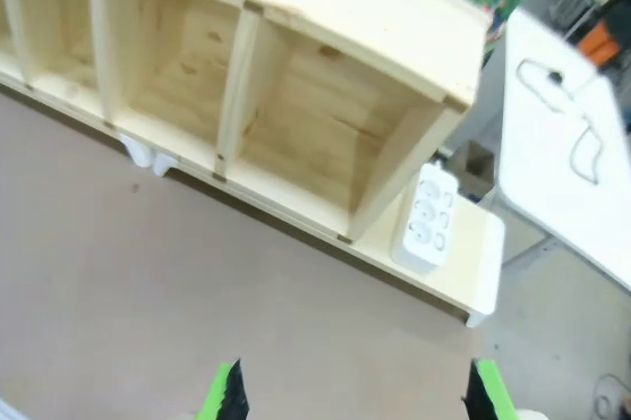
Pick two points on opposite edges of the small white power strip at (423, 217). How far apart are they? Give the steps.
Real size ≈ 8.0 cm
Endpoints: (399, 213), (451, 223)
Size in pixels = sqrt((451 - 399)^2 + (223 - 213)^2) = 53 px
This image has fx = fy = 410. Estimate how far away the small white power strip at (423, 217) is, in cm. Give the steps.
Distance = focal length * real size / size in pixels = 410 * 8.0 / 53 = 61.9 cm
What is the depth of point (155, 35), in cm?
46.3
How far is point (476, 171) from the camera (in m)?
2.02
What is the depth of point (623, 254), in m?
0.96
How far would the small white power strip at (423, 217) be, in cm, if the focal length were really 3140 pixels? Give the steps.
Distance = focal length * real size / size in pixels = 3140 * 8.0 / 53 = 474.0 cm
